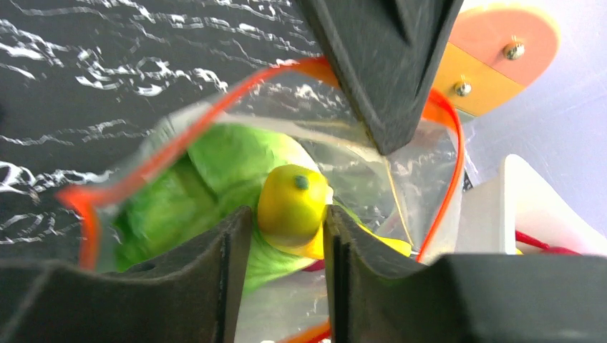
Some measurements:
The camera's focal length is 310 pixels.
- the point at (534,195) z-depth: 44 cm.
- farther object (the yellow banana at (292,206) | the point at (57,63)): The point at (57,63).
- nearer of the point at (313,280) and the point at (338,222): The point at (338,222).
- nearer item, the point at (472,173) vs the point at (406,130): The point at (406,130).
